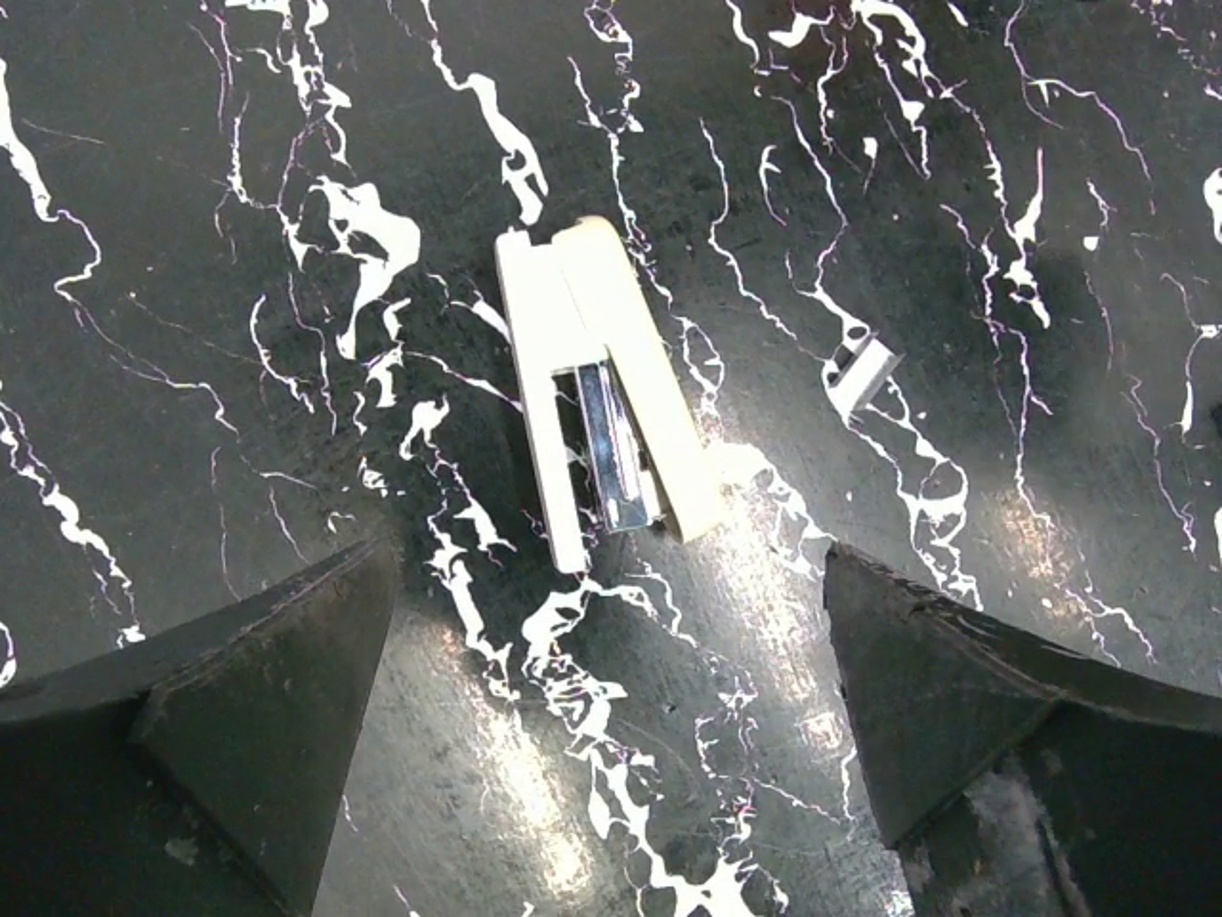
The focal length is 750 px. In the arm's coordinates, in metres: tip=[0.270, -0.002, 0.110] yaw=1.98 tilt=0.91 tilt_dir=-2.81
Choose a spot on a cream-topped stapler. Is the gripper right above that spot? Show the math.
Cream-topped stapler: at (579, 316)
Going straight down, the gripper lands at: (580, 538)
Gap right in the image ≈ -0.001 m
Gap up in the image ≈ 0.066 m
Image right, in the arm's axes = (cos(yaw), sin(yaw)) = (cos(1.98), sin(1.98)) = (-0.398, 0.917)
Image up, in the arm's axes = (-sin(yaw), cos(yaw)) = (-0.917, -0.398)
Move = gap right × image right + gap up × image up = -0.001 × (-0.398, 0.917) + 0.066 × (-0.917, -0.398) = (-0.060, -0.027) m
Target = tip + move = (0.270, -0.002) + (-0.060, -0.027) = (0.210, -0.029) m
Distance to move = √((-0.060)² + (-0.027)²) = 0.066 m
Lined up (within 0.02 m)? 0.066 ≥ 0.02, so no
